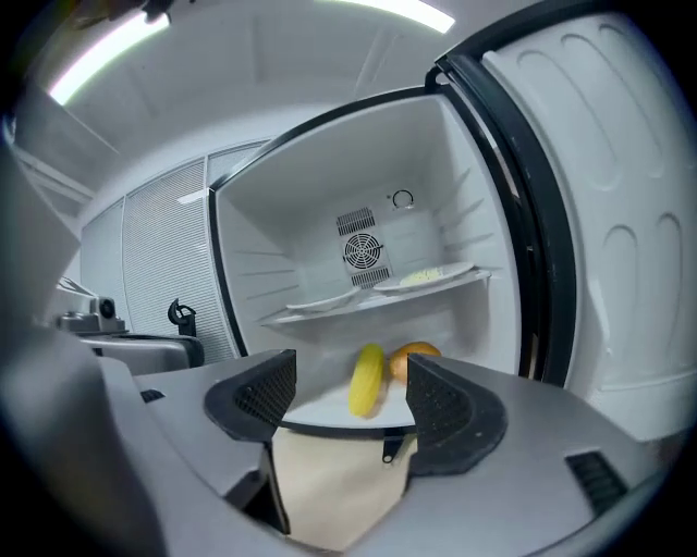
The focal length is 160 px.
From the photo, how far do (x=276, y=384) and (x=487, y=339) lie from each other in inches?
10.99

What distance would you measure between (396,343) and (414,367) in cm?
31.4

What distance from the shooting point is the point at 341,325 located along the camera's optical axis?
0.40m

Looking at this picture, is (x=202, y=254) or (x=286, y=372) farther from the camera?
(x=202, y=254)

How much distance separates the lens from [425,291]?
19.0cm

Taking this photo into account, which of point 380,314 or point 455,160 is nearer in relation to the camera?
point 455,160

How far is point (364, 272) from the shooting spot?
371 millimetres

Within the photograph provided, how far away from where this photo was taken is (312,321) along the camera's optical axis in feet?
1.30

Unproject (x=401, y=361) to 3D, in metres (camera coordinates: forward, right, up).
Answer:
(0.238, 0.081, -0.138)

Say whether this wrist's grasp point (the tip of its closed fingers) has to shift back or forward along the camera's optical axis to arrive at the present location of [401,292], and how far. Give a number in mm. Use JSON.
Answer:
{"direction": "forward", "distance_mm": 99}

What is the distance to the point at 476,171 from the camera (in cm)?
13.8

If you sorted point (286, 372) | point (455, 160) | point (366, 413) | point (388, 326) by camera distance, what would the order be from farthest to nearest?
point (388, 326) > point (366, 413) > point (455, 160) > point (286, 372)

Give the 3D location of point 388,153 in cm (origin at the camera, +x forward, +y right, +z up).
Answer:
(23.6, 6.3, 20.3)

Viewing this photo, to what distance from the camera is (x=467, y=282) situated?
0.18 m

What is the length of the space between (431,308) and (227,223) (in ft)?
1.42

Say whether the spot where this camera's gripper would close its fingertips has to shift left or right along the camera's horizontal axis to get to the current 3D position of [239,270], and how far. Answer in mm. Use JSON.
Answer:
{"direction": "left", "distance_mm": 173}

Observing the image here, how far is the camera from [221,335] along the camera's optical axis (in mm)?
1008

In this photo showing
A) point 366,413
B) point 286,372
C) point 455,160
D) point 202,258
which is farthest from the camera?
point 202,258

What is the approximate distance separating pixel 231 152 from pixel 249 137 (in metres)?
0.23

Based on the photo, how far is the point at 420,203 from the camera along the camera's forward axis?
329mm

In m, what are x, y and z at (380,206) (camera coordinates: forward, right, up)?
(0.353, 0.068, 0.156)

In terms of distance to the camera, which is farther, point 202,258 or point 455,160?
point 202,258

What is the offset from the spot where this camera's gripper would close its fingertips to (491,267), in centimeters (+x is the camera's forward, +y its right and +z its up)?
(5.8, 17.9, 6.3)

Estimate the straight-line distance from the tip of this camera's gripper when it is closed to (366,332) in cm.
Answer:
29.2

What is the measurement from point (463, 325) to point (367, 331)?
0.21 meters

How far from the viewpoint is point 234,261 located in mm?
232

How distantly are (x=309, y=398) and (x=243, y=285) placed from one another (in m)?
0.24
